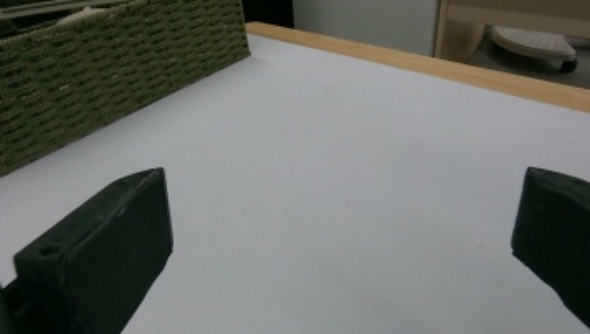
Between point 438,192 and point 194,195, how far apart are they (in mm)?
208

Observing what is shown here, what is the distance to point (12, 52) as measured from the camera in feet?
1.141

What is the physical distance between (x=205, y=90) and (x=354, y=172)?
261mm

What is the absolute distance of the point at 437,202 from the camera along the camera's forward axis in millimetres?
281

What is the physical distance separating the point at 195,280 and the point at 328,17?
63.80 inches

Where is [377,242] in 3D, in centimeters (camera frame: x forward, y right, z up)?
(25.9, 6.0, -5.4)

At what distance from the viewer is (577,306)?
0.075m

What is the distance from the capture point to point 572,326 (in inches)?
7.78

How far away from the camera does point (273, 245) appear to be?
0.269 m

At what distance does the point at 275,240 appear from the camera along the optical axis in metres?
0.272

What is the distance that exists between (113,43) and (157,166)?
6.36 inches

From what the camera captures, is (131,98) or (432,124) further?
(131,98)

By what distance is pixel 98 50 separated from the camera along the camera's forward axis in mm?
400

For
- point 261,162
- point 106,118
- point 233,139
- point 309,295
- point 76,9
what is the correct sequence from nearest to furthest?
point 309,295, point 261,162, point 233,139, point 106,118, point 76,9

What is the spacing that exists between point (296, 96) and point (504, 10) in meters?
1.213

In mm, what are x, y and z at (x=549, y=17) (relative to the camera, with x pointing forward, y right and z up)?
(1172, 870, 511)

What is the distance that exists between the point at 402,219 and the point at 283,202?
9.7 centimetres

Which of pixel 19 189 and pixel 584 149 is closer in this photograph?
pixel 584 149

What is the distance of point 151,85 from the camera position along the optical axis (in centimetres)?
45.8

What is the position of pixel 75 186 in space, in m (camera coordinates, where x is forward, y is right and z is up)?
(0.353, -0.212, -0.018)

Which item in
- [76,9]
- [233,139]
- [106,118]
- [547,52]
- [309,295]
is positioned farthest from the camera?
[547,52]

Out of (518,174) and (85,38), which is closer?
(518,174)

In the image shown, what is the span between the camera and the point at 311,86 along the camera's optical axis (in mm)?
454
